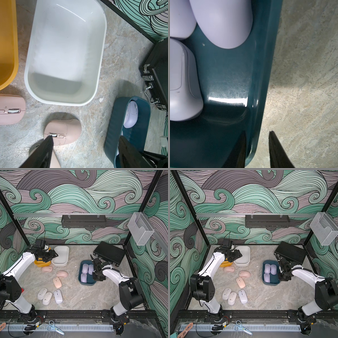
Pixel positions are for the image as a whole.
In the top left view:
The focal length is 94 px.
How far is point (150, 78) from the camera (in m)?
0.410
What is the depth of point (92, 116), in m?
0.320
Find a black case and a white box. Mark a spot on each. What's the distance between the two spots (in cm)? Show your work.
Black case: pixel (163, 75), depth ≈ 42.3 cm
White box: pixel (61, 102), depth ≈ 20.2 cm
Difference across the image ≈ 41.0 cm
Depth difference = 42.3 - 20.2 = 22.1 cm
Straight-line distance = sqrt(difference across the image^2 + depth difference^2) = sqrt(41.0^2 + 22.1^2) = 46.6 cm
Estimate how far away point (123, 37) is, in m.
0.374
